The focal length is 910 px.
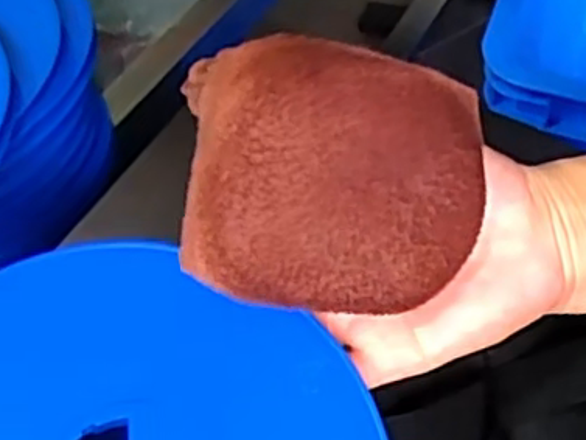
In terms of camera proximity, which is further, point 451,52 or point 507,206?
point 451,52

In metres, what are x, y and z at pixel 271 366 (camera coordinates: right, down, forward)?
(-0.008, 0.052, 0.331)

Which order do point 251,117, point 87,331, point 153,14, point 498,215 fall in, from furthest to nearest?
point 153,14, point 498,215, point 87,331, point 251,117

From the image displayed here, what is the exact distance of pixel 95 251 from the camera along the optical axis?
0.330 metres

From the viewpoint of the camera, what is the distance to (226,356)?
32.8 centimetres

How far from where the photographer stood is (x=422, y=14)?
122.7 centimetres

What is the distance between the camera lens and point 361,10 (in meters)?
1.302

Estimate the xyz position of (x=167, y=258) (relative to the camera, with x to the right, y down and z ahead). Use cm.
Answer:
(-4.6, 1.4, 33.7)

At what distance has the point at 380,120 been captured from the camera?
0.986 ft

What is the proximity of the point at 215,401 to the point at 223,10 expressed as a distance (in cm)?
36.3

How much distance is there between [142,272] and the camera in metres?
0.332

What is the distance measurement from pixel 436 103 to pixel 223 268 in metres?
0.093

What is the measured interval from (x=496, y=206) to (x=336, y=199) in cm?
8.2

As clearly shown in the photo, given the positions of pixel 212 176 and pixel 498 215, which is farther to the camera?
pixel 498 215

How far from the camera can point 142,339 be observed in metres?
0.321

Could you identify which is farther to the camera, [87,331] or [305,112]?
[87,331]

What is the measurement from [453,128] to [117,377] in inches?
5.69

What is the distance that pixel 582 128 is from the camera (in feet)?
2.163

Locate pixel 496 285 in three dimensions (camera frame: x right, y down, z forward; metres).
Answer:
(0.079, 0.025, 0.349)

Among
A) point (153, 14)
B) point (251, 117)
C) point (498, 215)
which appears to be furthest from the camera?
point (153, 14)

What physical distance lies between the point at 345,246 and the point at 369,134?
3.9cm

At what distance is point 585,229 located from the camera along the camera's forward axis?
14.03 inches

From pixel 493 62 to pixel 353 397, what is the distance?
38.6 cm
